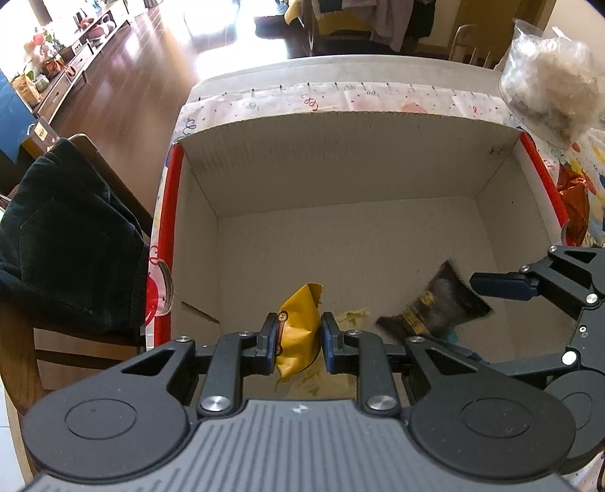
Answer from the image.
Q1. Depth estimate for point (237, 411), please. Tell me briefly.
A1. 5.7 centimeters, roughly.

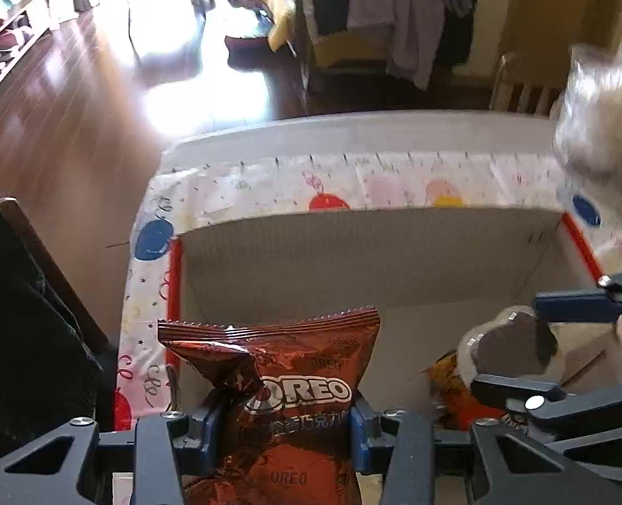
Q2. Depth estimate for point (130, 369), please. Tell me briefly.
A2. 29.2 centimeters, roughly.

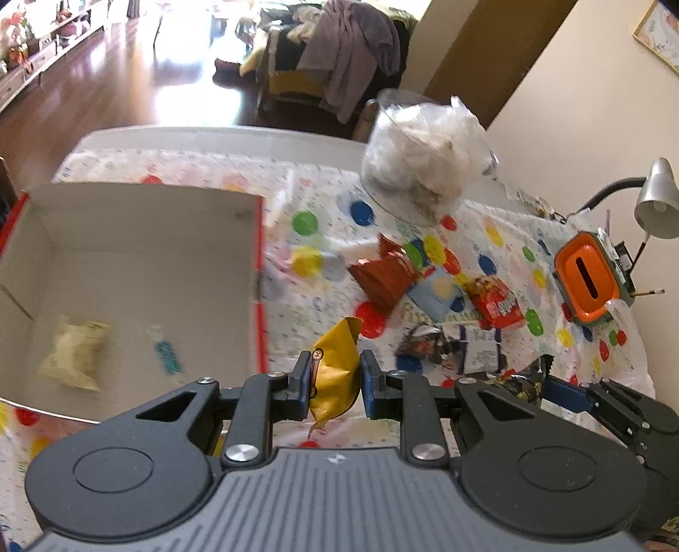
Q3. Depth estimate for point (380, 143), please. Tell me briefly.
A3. 45.5 centimeters, roughly.

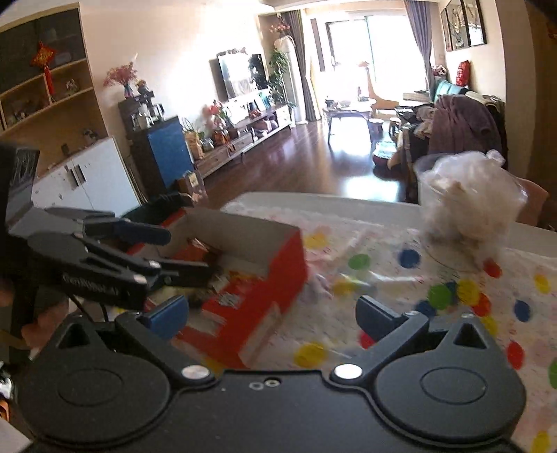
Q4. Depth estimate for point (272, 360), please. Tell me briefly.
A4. 33.0 centimeters, roughly.

